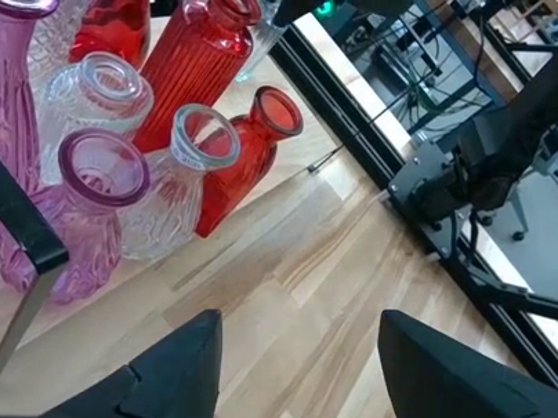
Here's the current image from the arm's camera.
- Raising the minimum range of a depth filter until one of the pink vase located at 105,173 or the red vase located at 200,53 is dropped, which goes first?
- the pink vase
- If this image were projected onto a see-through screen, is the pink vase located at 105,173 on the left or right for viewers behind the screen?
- right
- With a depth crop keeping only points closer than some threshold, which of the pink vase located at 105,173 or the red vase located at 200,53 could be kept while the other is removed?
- the pink vase
